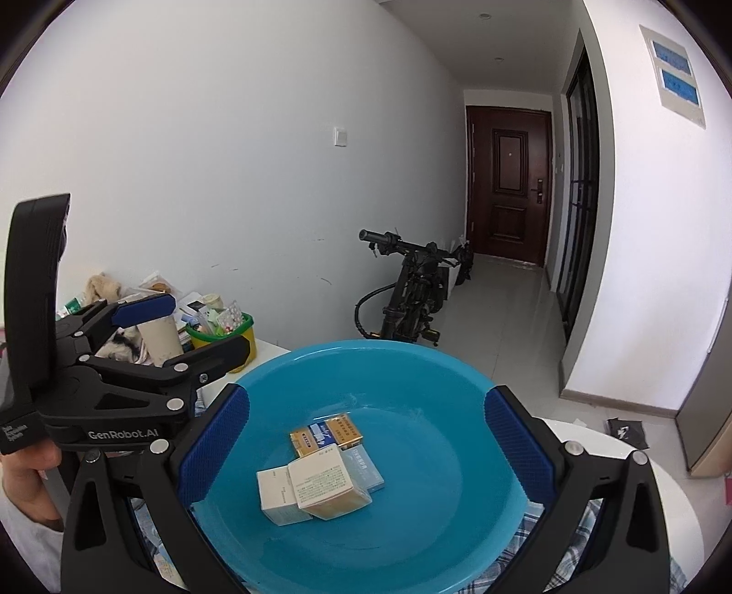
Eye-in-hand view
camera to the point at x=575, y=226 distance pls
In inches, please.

78.7 inches from the camera.

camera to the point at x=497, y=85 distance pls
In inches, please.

98.0 inches from the camera.

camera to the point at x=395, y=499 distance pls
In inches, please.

10.5 inches from the camera.

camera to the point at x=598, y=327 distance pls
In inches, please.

41.0 inches from the camera.

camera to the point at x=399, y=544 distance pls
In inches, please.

8.4 inches from the camera.

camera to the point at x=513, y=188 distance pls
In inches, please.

125.0 inches from the camera.

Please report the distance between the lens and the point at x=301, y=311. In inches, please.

Around 47.2 inches.

